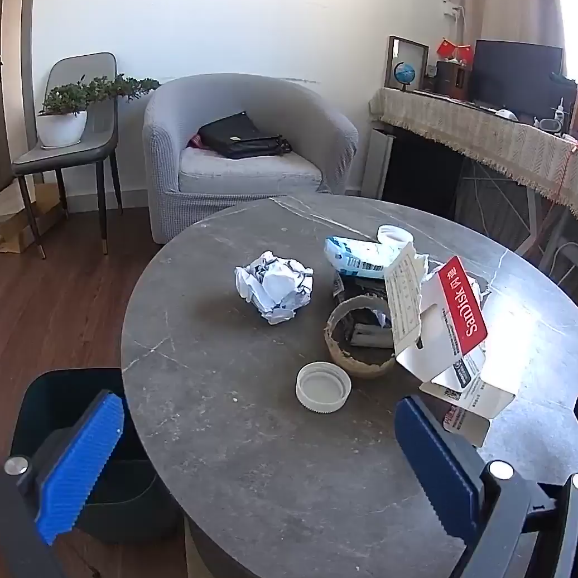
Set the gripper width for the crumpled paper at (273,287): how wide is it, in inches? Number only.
1.8
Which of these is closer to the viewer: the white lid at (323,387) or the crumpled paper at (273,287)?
white lid
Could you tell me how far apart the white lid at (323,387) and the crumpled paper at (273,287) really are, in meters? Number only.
0.072
